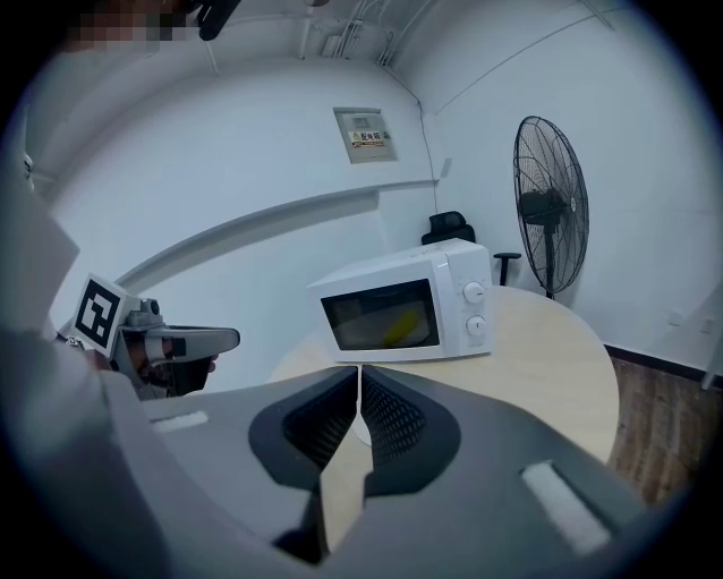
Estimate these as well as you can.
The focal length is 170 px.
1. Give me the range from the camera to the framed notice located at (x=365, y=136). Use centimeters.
112.0
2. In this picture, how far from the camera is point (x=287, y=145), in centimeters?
92.2
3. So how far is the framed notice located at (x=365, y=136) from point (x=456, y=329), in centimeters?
156.9
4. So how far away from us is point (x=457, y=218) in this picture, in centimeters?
130.6
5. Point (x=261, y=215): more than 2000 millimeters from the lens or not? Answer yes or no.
no
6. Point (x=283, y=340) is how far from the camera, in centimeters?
124.8
